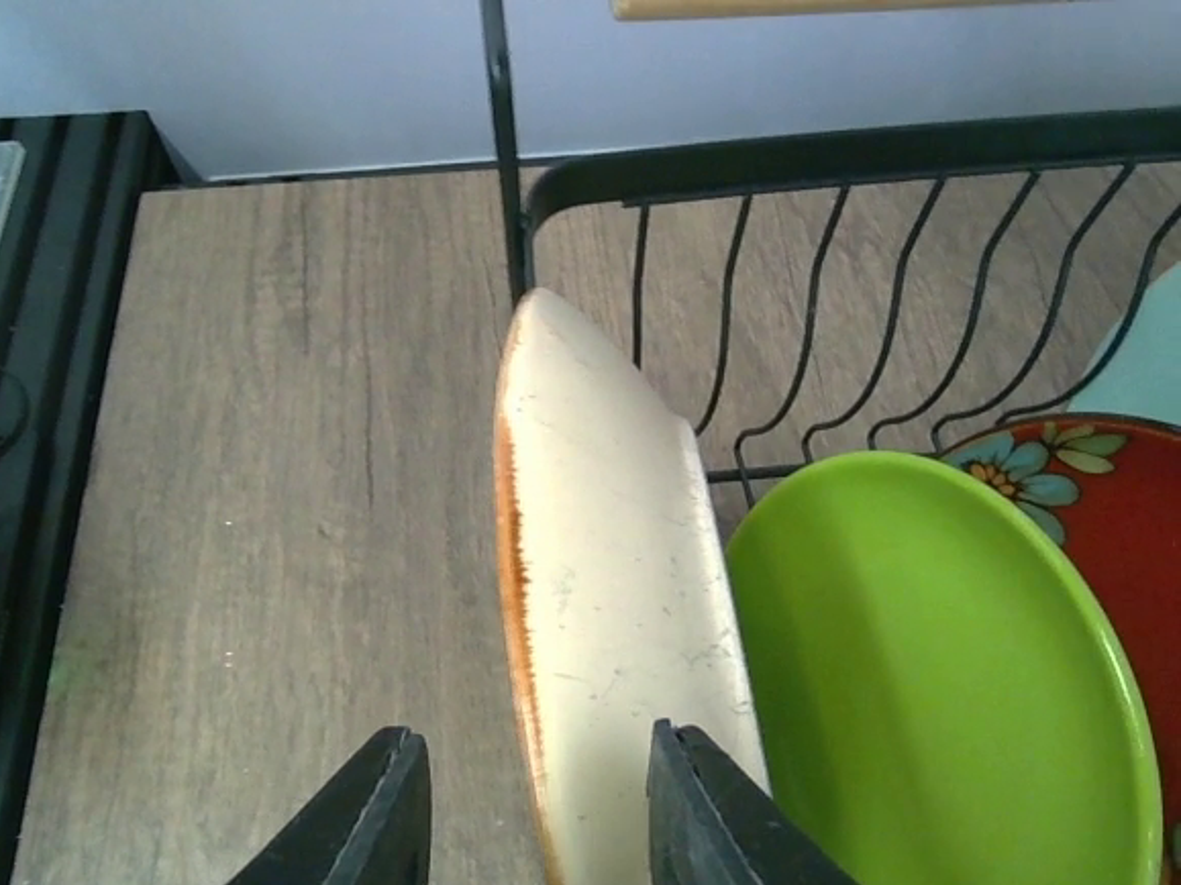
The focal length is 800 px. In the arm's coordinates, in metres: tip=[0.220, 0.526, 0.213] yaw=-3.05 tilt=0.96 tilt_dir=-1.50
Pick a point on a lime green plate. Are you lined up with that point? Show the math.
Lime green plate: pixel (961, 749)
Spot straight below the gripper: (537, 776)
Gap right in the picture ≈ 0.108 m
Gap up in the picture ≈ 0.024 m
Picture right, in the arm's axes = (cos(yaw), sin(yaw)) = (cos(-3.05), sin(-3.05)) = (-0.996, -0.091)
Picture up, in the arm's axes = (-sin(yaw), cos(yaw)) = (0.091, -0.996)
Move = gap right × picture right + gap up × picture up = 0.108 × (-0.996, -0.091) + 0.024 × (0.091, -0.996) = (-0.105, -0.034) m
Goal = tip + move = (0.220, 0.526) + (-0.105, -0.034) = (0.115, 0.492) m
Length of the move = √((-0.105)² + (-0.034)²) = 0.110 m
Lined up (within 0.02 m)? 0.110 ≥ 0.02, so no
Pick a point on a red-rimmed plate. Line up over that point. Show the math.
Red-rimmed plate: pixel (1096, 478)
Spot straight below the gripper: (537, 776)
Gap right in the picture ≈ 0.153 m
Gap up in the picture ≈ 0.090 m
Picture right, in the arm's axes = (cos(yaw), sin(yaw)) = (cos(-3.05), sin(-3.05)) = (-0.996, -0.091)
Picture up, in the arm's axes = (-sin(yaw), cos(yaw)) = (0.091, -0.996)
Move = gap right × picture right + gap up × picture up = 0.153 × (-0.996, -0.091) + 0.090 × (0.091, -0.996) = (-0.144, -0.104) m
Goal = tip + move = (0.220, 0.526) + (-0.144, -0.104) = (0.076, 0.422) m
Length of the move = √((-0.144)² + (-0.104)²) = 0.178 m
Already lined up (within 0.02 m)? 0.178 ≥ 0.02, so no
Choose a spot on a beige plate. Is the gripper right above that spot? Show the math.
Beige plate: pixel (617, 602)
Spot straight below the gripper: (537, 776)
Gap right in the picture ≈ 0.011 m
Gap up in the picture ≈ 0.023 m
Picture right, in the arm's axes = (cos(yaw), sin(yaw)) = (cos(-3.05), sin(-3.05)) = (-0.996, -0.091)
Picture up, in the arm's axes = (-sin(yaw), cos(yaw)) = (0.091, -0.996)
Move = gap right × picture right + gap up × picture up = 0.011 × (-0.996, -0.091) + 0.023 × (0.091, -0.996) = (-0.009, -0.024) m
Goal = tip + move = (0.220, 0.526) + (-0.009, -0.024) = (0.211, 0.502) m
Length of the move = √((-0.009)² + (-0.024)²) = 0.026 m
Lined up (within 0.02 m)? 0.026 ≥ 0.02, so no
